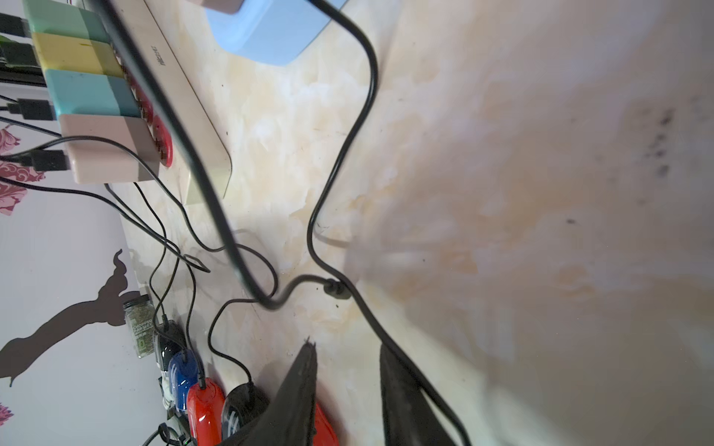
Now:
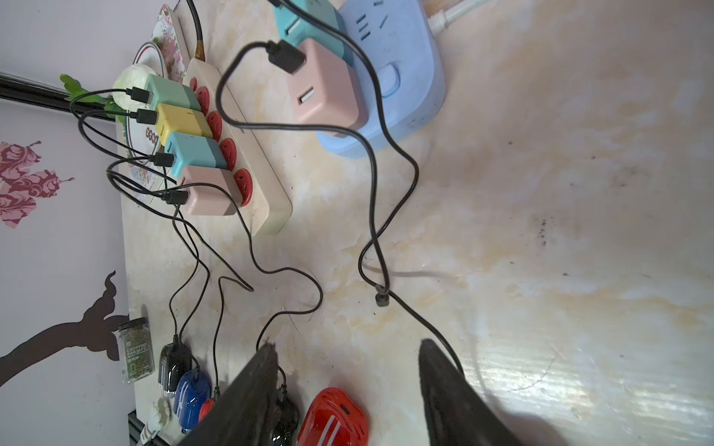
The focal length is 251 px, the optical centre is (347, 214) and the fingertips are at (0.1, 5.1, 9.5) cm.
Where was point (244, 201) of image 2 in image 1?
[167, 159]
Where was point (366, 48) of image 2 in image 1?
out of view
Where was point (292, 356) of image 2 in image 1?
[259, 347]
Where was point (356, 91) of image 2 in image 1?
out of view
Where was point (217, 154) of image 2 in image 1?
[124, 97]
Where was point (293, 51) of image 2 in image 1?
out of view
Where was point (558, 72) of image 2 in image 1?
out of view
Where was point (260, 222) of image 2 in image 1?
[185, 188]
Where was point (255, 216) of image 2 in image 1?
[181, 178]
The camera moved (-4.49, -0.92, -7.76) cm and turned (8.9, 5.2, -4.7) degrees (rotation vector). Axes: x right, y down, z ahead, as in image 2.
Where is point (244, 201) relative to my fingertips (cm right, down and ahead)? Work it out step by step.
Same point in image 1: (167, 159)
Lens distortion: small
With the camera's turn undone = (167, 159) rotated by (-8.9, -5.2, 4.7) degrees = (140, 180)
Disparity in x = 140 - 244 = -104 px
Pixels from centre = 140 - 347 = -207 px
Depth = (focal length * move right - pixels from centre * move ahead) / disparity = (251 * (-4.49) - (-207) * (-7.76)) / (-104) = (-1126.99 - 1606.32) / (-104) = -2733.31 / (-104) = 26.3 cm
Right of the camera = (x - centre x) * depth / focal length = (244 - 347) * 26.3 / 251 = -10.8 cm
Down from the camera = (y - centre y) * depth / focal length = (201 - 214) * 26.3 / 251 = -1.4 cm
From the fingertips = (right, down, depth) - fingertips = (-10.8, -1.4, 26.3) - (0.1, 5.1, 9.5) = (-10.9, -6.5, 16.8) cm
Would the fingertips close on that exact spot? no
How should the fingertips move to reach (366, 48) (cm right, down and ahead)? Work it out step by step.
Same point in image 1: out of view, so can't triangulate
Depth ~ 17.1 cm
Right of the camera ~ 1.3 cm
Down from the camera ~ -10.5 cm
From the fingertips = (right, down, depth) - fingertips = (1.3, -10.5, 17.1) - (0.1, 5.1, 9.5) = (1.2, -15.6, 7.6) cm
Would the fingertips close on that exact spot? no
